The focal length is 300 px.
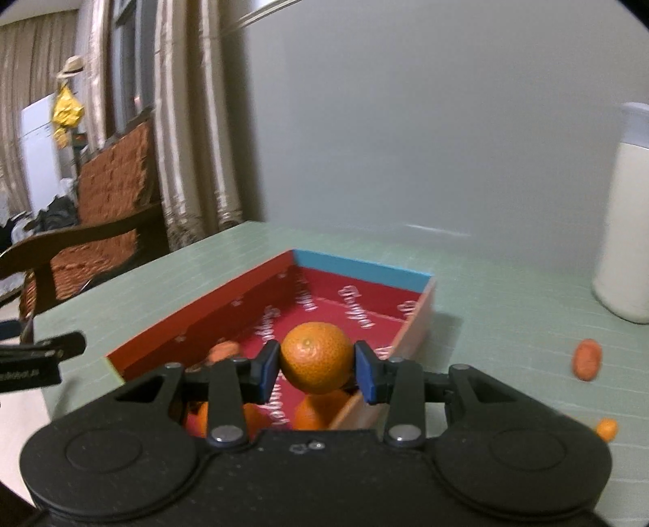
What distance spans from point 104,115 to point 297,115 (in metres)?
1.660

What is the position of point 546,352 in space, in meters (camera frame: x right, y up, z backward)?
(0.218, -0.073, -0.219)

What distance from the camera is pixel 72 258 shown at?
1.117 m

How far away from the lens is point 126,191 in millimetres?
857

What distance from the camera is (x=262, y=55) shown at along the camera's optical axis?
1.856 feet

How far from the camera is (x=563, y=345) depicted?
221mm

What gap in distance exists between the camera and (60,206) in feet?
4.858

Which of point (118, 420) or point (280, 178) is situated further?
point (280, 178)

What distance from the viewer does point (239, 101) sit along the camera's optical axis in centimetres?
65.7

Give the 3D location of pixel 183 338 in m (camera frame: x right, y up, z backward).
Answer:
(-0.114, -0.054, -0.239)

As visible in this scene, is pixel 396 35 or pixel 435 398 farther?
pixel 396 35

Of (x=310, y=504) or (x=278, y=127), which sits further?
(x=278, y=127)

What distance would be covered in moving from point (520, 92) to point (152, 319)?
598mm

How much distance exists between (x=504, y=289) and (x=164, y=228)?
82.7cm

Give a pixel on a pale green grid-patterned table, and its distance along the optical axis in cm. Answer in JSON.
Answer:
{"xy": [486, 284], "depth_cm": 34.7}

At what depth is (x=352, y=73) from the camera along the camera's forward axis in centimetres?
46.7

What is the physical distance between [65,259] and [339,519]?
5.217ft

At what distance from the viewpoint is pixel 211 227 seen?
73.9 centimetres
